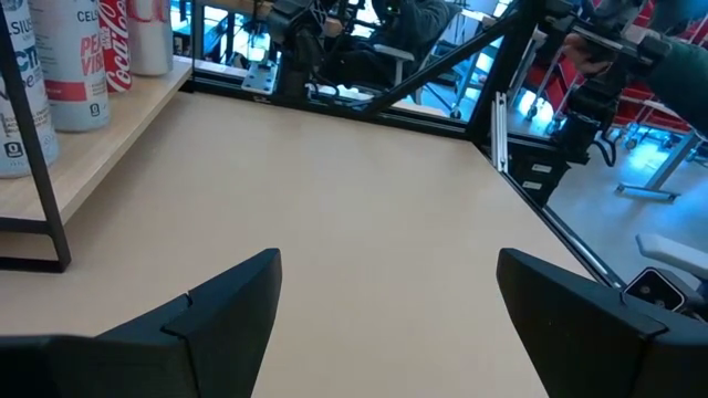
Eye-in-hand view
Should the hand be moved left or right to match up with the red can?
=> I'd say left.
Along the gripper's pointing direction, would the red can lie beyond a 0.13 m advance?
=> Yes
